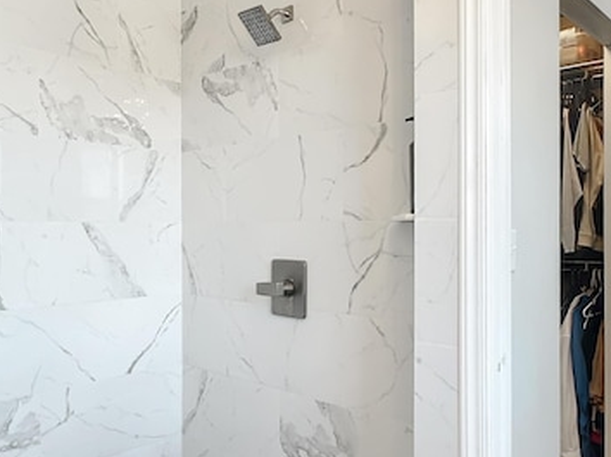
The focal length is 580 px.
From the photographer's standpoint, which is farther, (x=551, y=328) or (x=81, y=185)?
(x=81, y=185)

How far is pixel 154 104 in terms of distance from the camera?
2.32 meters

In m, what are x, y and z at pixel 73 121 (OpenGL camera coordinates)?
(-0.82, 0.38, -2.09)

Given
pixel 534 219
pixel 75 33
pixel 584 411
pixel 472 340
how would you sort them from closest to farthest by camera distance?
pixel 472 340 → pixel 534 219 → pixel 75 33 → pixel 584 411

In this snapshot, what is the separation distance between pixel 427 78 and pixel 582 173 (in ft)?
6.19

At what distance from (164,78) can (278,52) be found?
0.57 metres

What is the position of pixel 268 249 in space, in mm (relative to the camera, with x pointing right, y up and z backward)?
(-130, -74, -2075)

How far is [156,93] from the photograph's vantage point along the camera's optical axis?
2.33 m

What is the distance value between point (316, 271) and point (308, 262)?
5 cm

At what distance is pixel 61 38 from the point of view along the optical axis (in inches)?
81.0

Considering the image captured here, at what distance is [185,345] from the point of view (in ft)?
7.84

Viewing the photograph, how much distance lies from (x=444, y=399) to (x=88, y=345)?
1343 millimetres

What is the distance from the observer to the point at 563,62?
3.09m

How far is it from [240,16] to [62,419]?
152 cm

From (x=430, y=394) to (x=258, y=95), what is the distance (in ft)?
4.02

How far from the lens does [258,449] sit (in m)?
2.10

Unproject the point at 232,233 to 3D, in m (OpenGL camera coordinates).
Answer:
(-0.27, -0.02, -2.20)

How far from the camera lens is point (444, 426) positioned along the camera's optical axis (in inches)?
53.7

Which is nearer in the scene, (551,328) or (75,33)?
(551,328)

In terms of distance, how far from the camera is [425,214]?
1409 mm

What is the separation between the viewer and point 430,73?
4.57 feet

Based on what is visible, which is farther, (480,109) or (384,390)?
(384,390)

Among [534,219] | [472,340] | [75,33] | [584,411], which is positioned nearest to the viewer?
[472,340]
